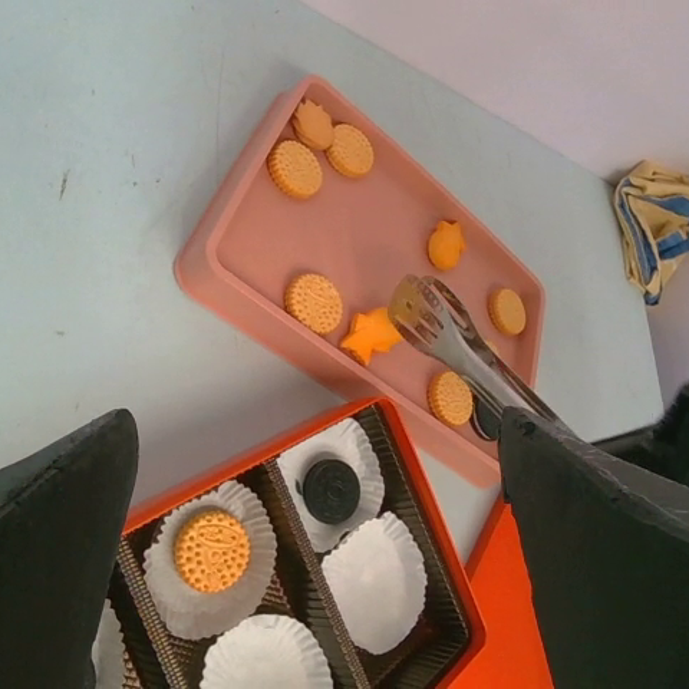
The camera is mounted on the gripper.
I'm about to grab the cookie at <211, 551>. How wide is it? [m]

0.05 m, roughly.

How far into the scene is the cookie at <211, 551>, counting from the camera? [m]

Close to 0.38 m.

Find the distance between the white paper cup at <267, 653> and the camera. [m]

It's roughly 0.39 m from the lens.

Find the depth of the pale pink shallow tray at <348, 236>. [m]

The camera is 0.52 m from the pale pink shallow tray at <348, 236>.

